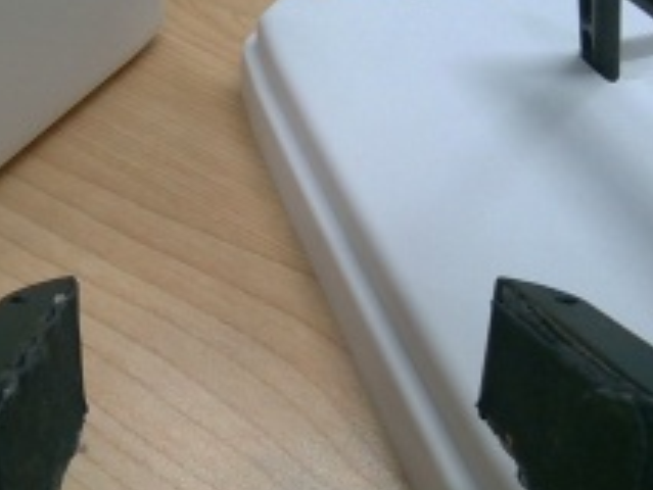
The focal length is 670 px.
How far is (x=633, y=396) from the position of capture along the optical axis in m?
0.072

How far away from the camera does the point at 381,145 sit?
174 mm

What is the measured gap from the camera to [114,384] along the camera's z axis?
15.4cm

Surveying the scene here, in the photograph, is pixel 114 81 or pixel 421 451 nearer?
pixel 421 451

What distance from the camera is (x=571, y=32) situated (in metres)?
0.209

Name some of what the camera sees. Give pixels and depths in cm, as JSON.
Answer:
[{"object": "lid", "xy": [525, 148], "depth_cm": 17.5}]

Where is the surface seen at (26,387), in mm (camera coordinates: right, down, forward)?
(-34, 16, 71)

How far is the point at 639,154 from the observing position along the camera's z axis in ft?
0.574

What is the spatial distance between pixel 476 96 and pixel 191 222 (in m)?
0.085

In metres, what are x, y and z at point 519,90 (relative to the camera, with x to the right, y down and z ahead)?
(0.050, -0.041, 0.190)

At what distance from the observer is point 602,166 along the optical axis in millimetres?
172

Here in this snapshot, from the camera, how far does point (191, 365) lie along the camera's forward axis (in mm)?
159

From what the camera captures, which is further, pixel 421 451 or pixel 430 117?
pixel 430 117

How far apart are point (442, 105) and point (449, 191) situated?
32 mm

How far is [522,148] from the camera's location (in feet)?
0.574

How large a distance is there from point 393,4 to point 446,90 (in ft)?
0.145

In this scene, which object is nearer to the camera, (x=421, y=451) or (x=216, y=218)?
(x=421, y=451)

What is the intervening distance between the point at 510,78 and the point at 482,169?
0.038 metres
